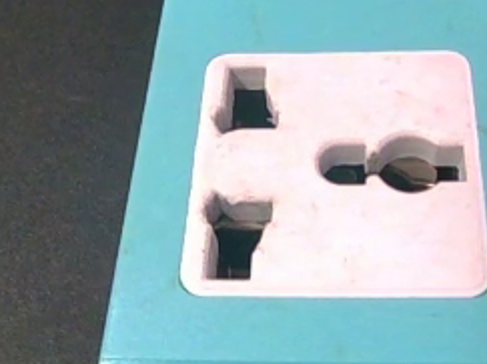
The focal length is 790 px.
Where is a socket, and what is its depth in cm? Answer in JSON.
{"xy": [347, 197], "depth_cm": 9.2}
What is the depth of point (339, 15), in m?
0.11
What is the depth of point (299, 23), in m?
0.11
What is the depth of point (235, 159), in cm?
9.6
